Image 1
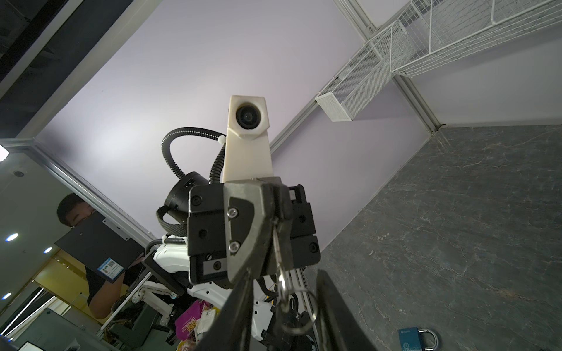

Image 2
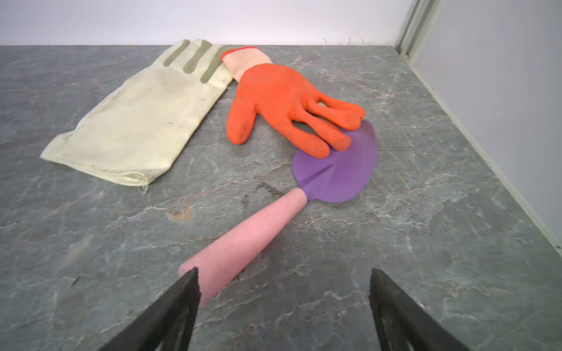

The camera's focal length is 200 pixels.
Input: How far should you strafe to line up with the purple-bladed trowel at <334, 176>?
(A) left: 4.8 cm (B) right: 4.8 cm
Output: (B) right: 4.8 cm
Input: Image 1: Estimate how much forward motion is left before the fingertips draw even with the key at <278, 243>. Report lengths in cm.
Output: 0.9 cm.
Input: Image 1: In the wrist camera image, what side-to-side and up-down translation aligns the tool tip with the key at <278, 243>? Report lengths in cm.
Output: Left: 0.2 cm, up: 1.4 cm.
